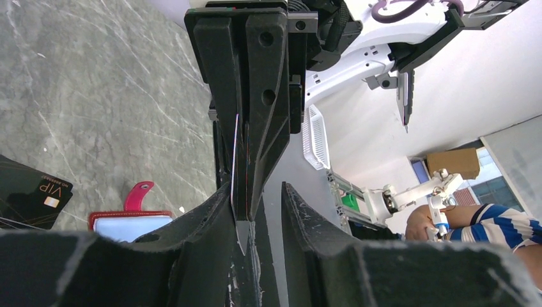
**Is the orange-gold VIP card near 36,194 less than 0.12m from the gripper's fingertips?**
no

